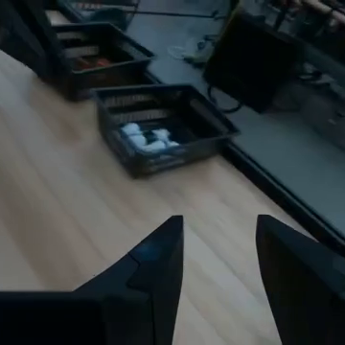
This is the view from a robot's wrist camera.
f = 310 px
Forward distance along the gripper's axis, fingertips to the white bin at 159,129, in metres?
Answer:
0.317 m
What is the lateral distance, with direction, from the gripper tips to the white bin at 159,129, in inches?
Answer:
Left: 2.1 in
